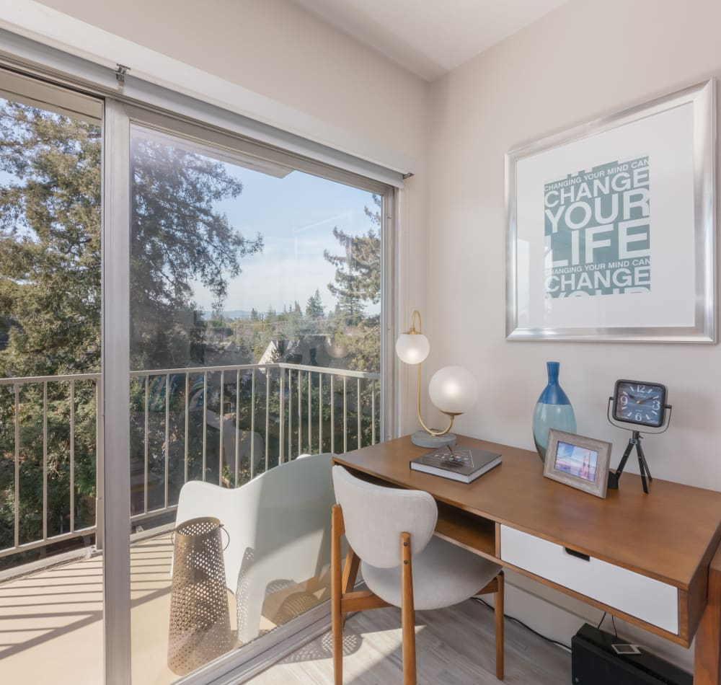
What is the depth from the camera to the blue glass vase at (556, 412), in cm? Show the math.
Edges: (556, 362), (542, 462)
True span parallel to the image plane ≈ 37.1 cm
Apparent span = √((556 - 542)² + (462 - 362)²) = 101 px
Focal length ≈ 410 px
Depth = focal length × true span / apparent span = 410 × 37.1 / 101 = 150.6 cm
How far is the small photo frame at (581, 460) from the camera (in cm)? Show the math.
Edges: (545, 455), (609, 471)
True span parallel to the image plane ≈ 20.7 cm
Apparent span = √((609 - 545)² + (471 - 455)²) = 66 px
Depth = focal length × true span / apparent span = 410 × 20.7 / 66 = 128.6 cm
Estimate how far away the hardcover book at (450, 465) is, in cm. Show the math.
Edges: (414, 459), (492, 468)
True span parallel to the image plane ≈ 28.8 cm
Apparent span = √((492 - 414)² + (468 - 459)²) = 79 px
Depth = focal length × true span / apparent span = 410 × 28.8 / 79 = 149.5 cm
